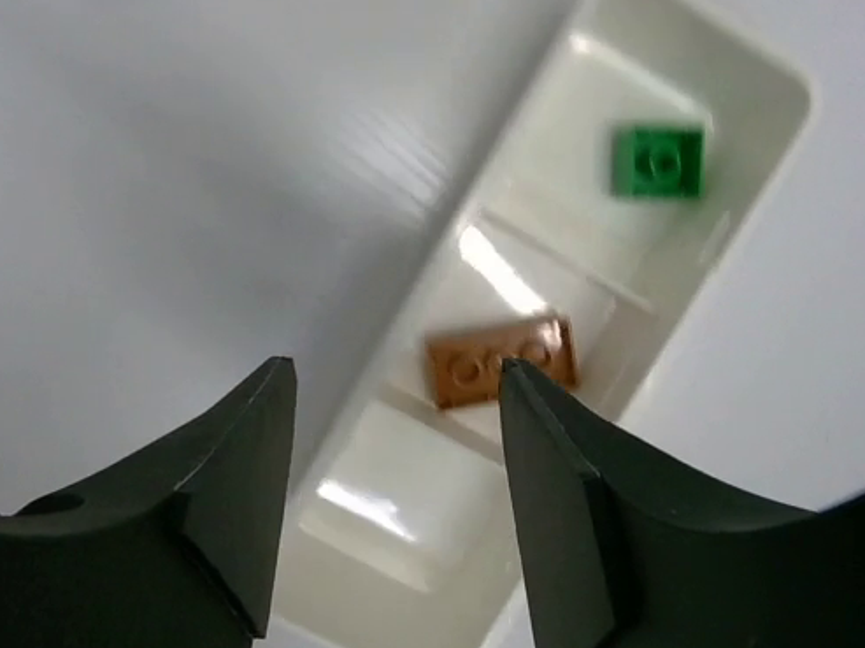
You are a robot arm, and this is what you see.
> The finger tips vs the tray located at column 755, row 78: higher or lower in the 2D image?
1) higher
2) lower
2
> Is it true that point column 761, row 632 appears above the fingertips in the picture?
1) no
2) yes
1
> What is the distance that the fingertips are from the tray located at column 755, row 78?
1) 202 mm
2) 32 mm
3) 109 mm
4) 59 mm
1
